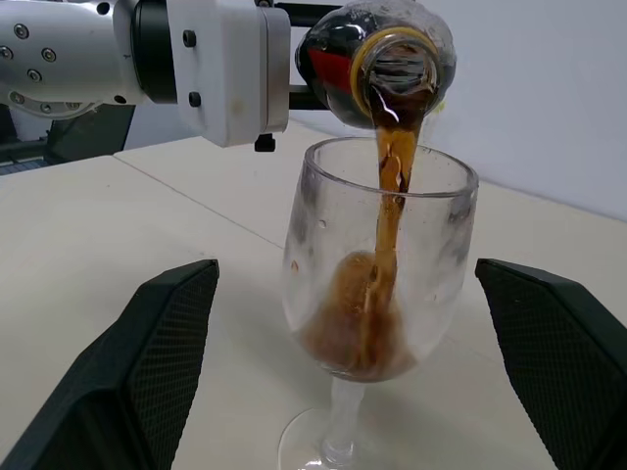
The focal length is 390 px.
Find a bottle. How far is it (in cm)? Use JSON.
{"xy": [390, 46], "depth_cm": 12.0}
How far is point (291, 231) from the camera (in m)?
0.150
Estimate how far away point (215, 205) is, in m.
0.488
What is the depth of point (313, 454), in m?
0.217
